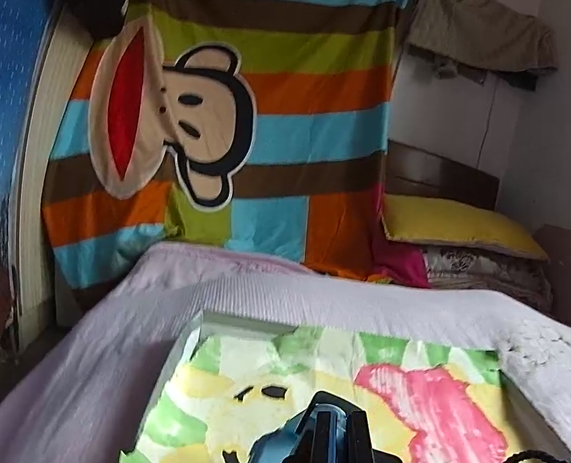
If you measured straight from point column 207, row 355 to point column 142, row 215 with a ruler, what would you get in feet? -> 3.1 feet
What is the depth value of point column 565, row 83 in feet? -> 4.5 feet
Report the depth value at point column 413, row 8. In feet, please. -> 5.1 feet
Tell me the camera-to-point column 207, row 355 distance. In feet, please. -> 1.1 feet
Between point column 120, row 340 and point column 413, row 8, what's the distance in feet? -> 6.1 feet
